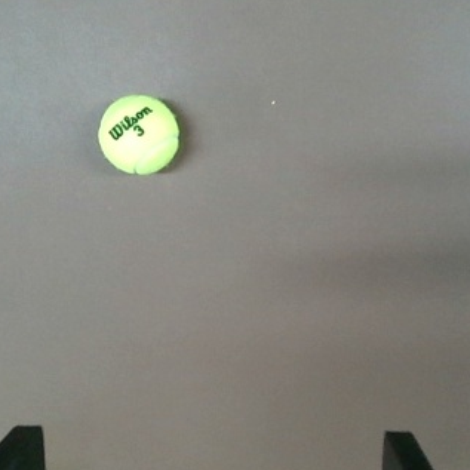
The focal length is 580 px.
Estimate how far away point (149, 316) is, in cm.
57.4
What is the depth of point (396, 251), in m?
0.560
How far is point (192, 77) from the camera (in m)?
0.525
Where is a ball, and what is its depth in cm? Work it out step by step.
Position in the image: (138, 132)
Endpoints: (98, 134), (178, 134)
Span in pixels = 178 - 98 = 80 px
Actual span ≈ 6.7 cm
Depth = focal length · actual span / span in pixels = 580 · 6.7 / 80 = 48.6 cm
